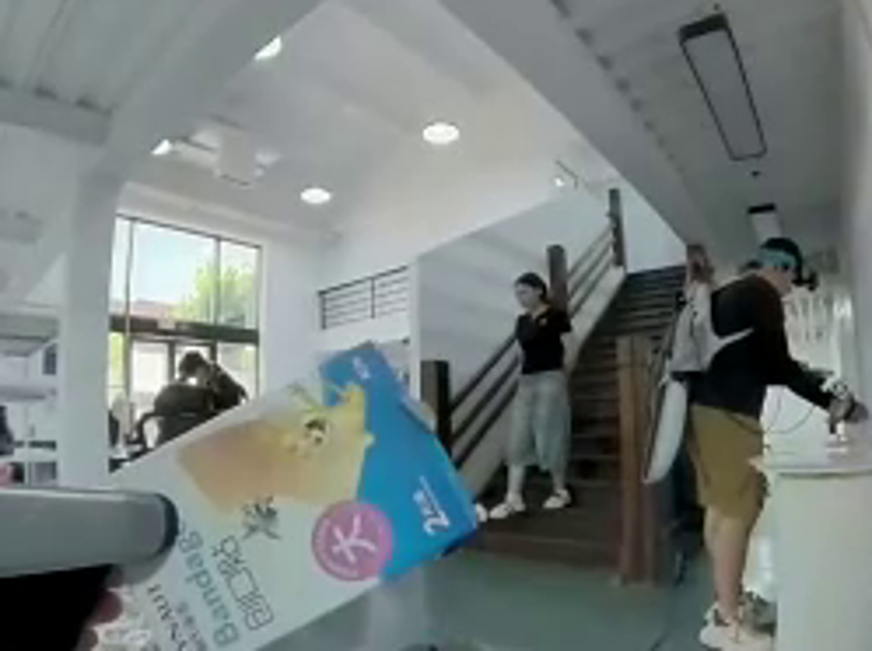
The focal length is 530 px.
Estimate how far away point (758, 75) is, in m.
2.154
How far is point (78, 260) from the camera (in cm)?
271.9
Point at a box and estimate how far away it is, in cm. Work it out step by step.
Location: (302, 526)
Edges: (227, 414), (333, 611)
Span in the image = sqrt((333 - 227)^2 + (611 - 414)^2) = 224 px
True span ≈ 8.7 cm
Depth = focal length * true span / span in the image = 530 * 8.7 / 224 = 20.6 cm
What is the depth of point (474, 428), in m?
3.937
